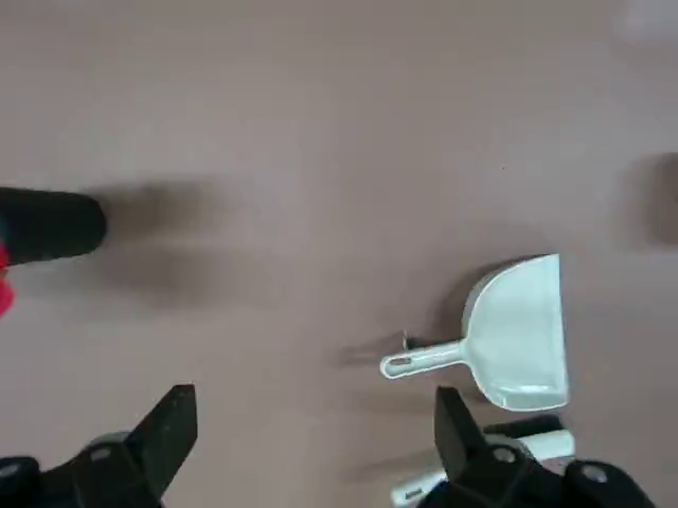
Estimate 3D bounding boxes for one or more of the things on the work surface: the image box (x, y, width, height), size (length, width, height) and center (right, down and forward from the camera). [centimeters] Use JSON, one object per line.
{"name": "white dustpan", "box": [380, 255, 189, 157], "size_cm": [28.1, 22.8, 6.1], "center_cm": [20.4, 13.4, 59.9]}

